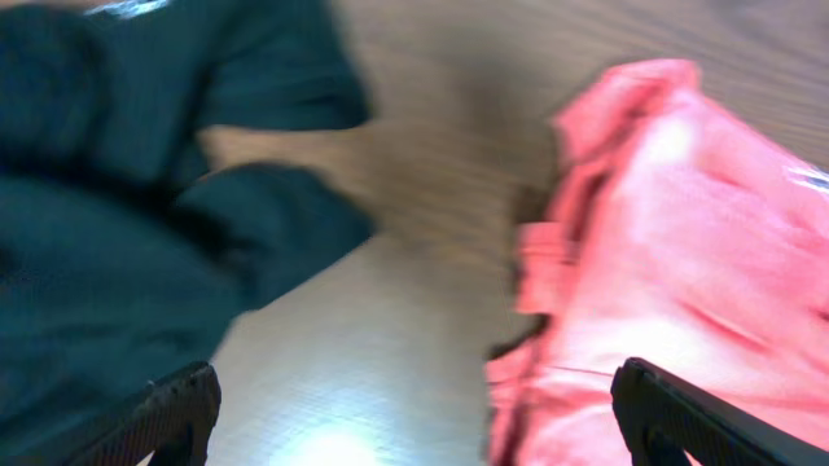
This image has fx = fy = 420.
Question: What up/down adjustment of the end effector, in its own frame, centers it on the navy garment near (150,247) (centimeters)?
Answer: 3.7 cm down

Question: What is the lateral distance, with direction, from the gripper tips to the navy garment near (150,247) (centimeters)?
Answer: 14.7 cm left

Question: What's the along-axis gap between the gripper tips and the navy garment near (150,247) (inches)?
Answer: 5.2 in

